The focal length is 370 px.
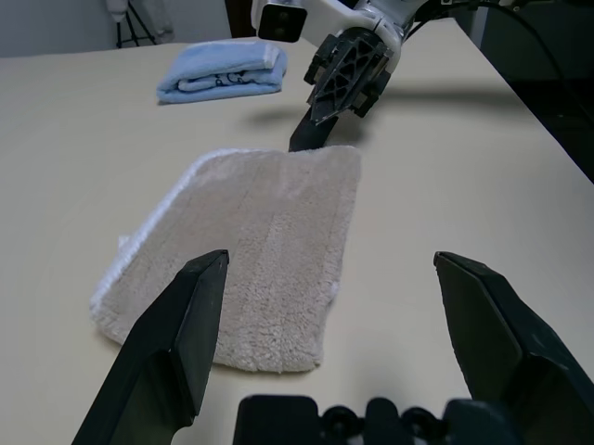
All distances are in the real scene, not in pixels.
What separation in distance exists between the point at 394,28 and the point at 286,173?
173 millimetres

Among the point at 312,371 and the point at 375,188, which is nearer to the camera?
the point at 312,371

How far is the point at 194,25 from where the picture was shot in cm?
207.1

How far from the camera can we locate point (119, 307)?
22.1 cm

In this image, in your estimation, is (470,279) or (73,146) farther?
(73,146)

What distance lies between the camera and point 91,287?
25.1 centimetres

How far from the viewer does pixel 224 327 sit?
203 millimetres

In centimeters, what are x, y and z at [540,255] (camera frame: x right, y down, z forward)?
(15.5, 1.8, 23.2)

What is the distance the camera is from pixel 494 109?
0.388 m

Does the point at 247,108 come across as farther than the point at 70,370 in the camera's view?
Yes

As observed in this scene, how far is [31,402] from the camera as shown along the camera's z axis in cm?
19.2

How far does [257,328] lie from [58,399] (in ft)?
0.358

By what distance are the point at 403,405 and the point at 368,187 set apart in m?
0.178

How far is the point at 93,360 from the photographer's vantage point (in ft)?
0.674

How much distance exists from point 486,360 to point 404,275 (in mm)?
144

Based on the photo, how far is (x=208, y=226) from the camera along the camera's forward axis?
26.9 centimetres

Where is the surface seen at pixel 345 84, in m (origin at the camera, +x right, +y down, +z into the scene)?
(0.042, -0.125, 0.320)

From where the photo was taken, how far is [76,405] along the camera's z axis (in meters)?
0.186

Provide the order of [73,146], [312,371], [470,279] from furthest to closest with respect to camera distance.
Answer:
[73,146] > [312,371] > [470,279]

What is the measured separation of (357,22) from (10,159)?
16.34 inches

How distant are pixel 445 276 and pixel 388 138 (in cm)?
27.3

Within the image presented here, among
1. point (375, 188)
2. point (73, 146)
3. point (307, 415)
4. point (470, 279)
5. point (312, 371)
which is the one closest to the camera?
point (307, 415)

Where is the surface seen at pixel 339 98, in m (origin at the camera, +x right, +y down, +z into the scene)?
(0.036, -0.113, 0.321)
